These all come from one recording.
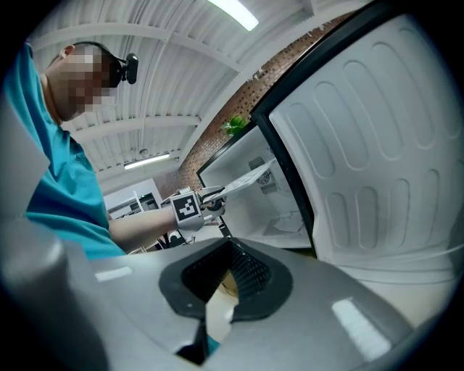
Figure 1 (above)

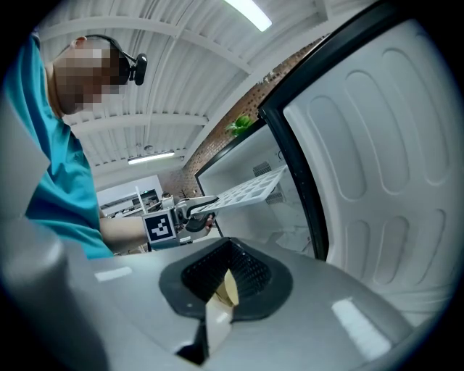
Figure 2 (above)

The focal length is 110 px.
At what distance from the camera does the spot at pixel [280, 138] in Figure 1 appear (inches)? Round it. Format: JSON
{"result_in": 8}
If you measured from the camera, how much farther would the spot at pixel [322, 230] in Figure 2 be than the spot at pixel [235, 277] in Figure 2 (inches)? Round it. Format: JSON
{"result_in": 2}
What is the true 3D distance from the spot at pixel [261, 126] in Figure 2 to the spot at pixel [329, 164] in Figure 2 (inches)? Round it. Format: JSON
{"result_in": 6}
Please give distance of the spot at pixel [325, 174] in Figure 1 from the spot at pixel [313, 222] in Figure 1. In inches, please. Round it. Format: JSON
{"result_in": 4}
